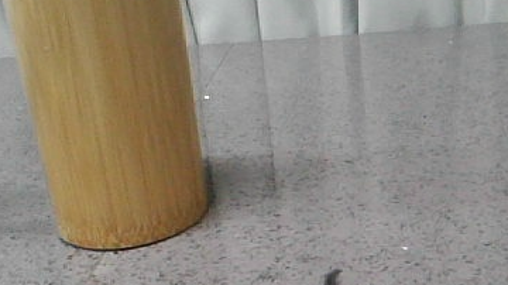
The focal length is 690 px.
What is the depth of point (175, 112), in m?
0.342
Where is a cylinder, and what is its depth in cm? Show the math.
Location: (100, 40)
Edges: (33, 116), (192, 94)
Apparent size = sqrt((192 - 33)^2 + (116 - 94)^2) = 161 px
Physical size ≈ 7.6 cm
Distance = focal length * physical size / apparent size = 690 * 7.6 / 161 = 32.6 cm
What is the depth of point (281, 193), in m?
0.395
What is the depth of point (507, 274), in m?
0.299
